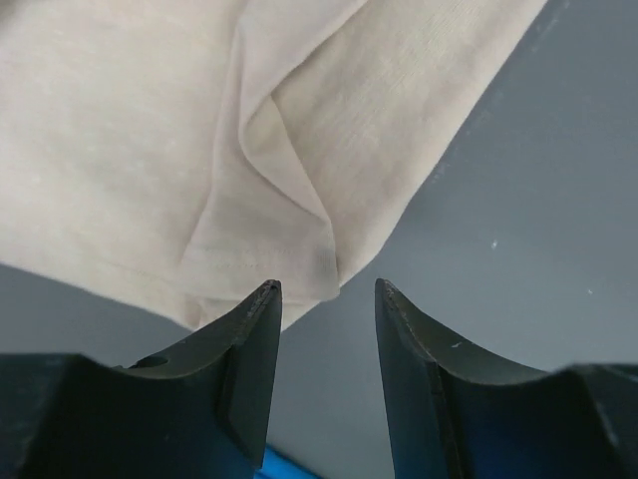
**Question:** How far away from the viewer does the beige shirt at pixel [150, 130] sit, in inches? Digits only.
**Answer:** 6.9

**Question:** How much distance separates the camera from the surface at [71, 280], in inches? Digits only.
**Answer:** 8.4

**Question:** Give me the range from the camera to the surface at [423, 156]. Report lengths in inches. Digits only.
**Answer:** 6.5

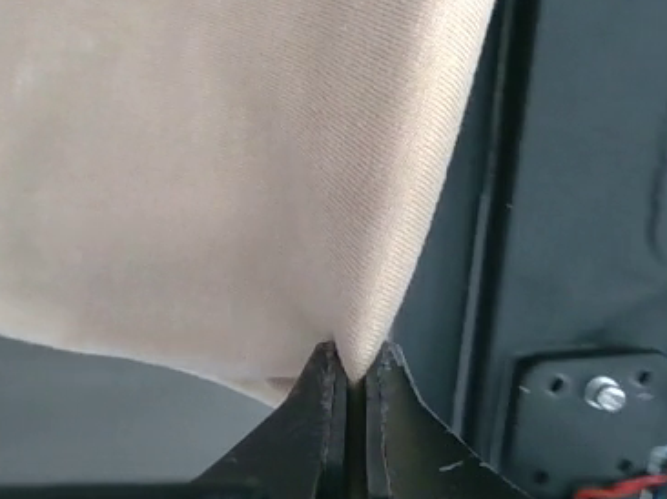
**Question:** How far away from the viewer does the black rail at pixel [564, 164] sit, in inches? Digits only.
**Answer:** 9.9

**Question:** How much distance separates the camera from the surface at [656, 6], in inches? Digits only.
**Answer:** 9.6

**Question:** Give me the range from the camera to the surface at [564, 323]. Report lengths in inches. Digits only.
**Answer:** 10.6

